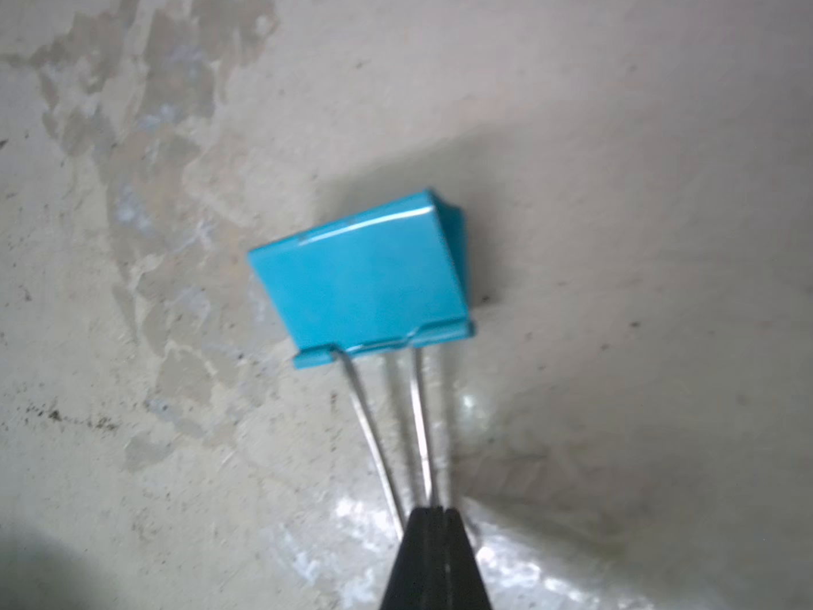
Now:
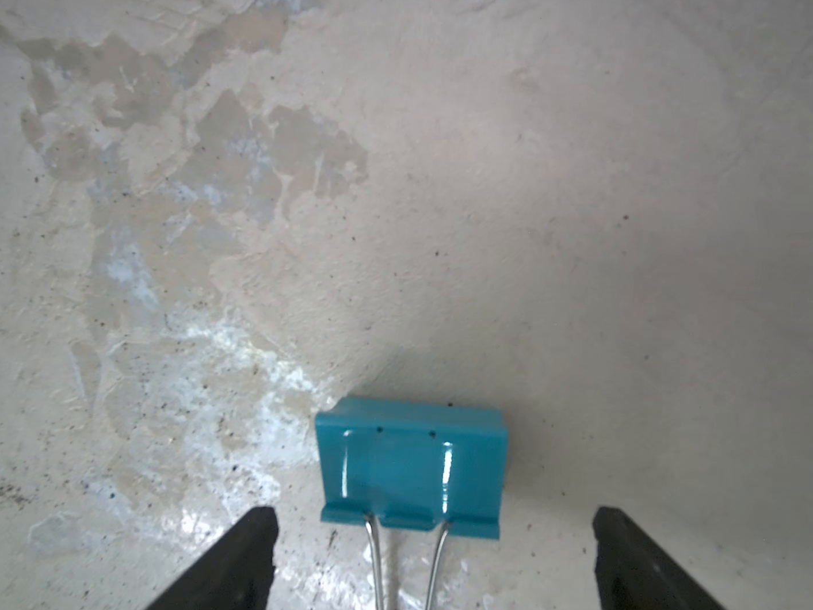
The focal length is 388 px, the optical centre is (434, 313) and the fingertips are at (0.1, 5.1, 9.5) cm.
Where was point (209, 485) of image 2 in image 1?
[226, 379]
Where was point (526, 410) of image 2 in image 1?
[493, 198]
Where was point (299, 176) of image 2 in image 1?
[225, 56]
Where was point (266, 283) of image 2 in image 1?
[224, 172]
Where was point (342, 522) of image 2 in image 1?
[315, 366]
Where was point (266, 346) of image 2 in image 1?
[237, 232]
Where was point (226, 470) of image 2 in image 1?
[235, 360]
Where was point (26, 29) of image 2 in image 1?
[29, 47]
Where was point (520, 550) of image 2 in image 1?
[524, 366]
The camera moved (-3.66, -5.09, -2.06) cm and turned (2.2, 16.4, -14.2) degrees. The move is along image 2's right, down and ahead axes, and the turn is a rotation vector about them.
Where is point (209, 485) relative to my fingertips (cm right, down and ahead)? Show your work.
Match in image 1: (226, 379)
Lens distortion: small
With the camera's turn undone = (226, 379) rotated by (-2.2, -16.4, 14.2) degrees = (35, 330)
Parallax in x = 35 − 209 = -174 px
Pixels from centre = 35 − 434 = -399 px
Depth = (focal length × move right − pixels from centre × move ahead) ÷ parallax = (388 × (-3.66) − (-399) × (-2.06)) ÷ (-174) = (-1420.08 − 821.94) ÷ (-174) = -2242.02 ÷ (-174) = 12.9 cm
Right of the camera ≈ -7.5 cm
Down from the camera ≈ 5.4 cm
From the fingertips = (right, down, depth) − fingertips = (-7.5, 5.4, 12.9) − (0.1, 5.1, 9.5) = (-7.6, 0.3, 3.4) cm
Between the fingers? no
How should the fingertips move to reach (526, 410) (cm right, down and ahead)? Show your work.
Match in image 1: (493, 198)
Lens distortion: small
With the camera's turn undone = (493, 198) rotated by (-2.2, -16.4, 14.2) degrees = (406, 219)
Parallax in y = 219 − 410 = -191 px
Pixels from centre = 219 − 313 = -94 px
Depth = (focal length × move down − pixels from centre × move ahead) ÷ parallax = (388 × (-5.09) − (-94) × (-2.06)) ÷ (-191) = (-1974.92 − 193.64) ÷ (-191) = -2168.56 ÷ (-191) = 11.4 cm
Right of the camera ≈ 2.7 cm
Down from the camera ≈ 2.6 cm
From the fingertips = (right, down, depth) − fingertips = (2.7, 2.6, 11.4) − (0.1, 5.1, 9.5) = (2.6, -2.5, 1.9) cm
Between the fingers? no
